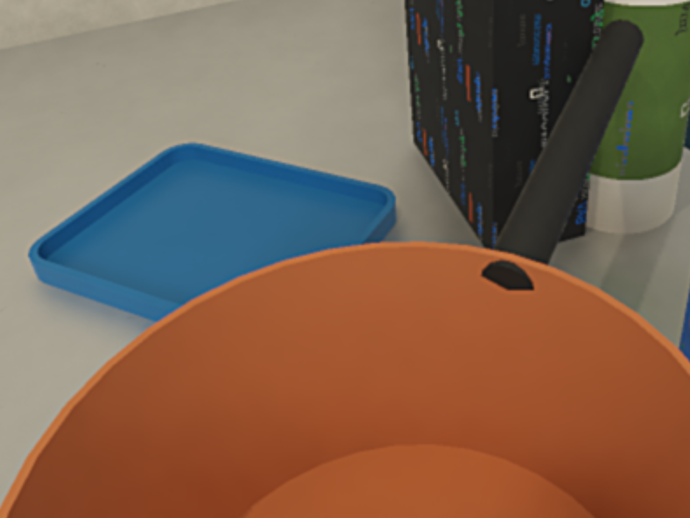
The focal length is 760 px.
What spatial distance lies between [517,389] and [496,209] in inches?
5.63

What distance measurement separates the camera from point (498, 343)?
30.5 cm

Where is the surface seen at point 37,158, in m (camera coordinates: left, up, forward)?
(0.228, 0.078, 0.608)

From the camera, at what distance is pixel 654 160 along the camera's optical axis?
0.426 metres

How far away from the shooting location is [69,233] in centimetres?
51.2

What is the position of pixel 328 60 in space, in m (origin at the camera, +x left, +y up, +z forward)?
(0.015, 0.184, 0.701)

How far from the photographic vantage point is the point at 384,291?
0.304 meters

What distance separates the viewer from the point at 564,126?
1.049ft

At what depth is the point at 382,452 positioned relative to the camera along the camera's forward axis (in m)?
0.357

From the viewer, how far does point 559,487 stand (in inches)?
12.99

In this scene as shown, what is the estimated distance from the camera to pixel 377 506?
0.337m

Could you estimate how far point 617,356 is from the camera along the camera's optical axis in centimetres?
26.2

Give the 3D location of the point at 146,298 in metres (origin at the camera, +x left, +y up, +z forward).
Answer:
(0.106, -0.020, 0.444)
